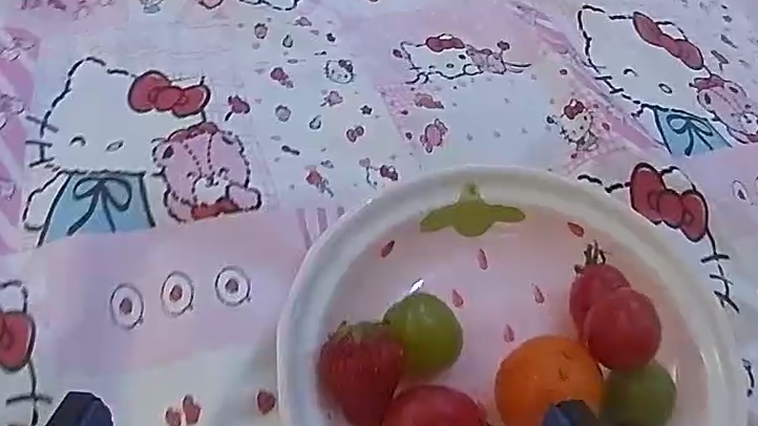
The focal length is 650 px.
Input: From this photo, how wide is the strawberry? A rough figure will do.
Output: approximately 31 millimeters
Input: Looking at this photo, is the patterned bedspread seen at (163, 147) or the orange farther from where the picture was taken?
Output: the patterned bedspread
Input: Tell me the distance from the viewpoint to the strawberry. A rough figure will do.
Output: approximately 228 millimeters
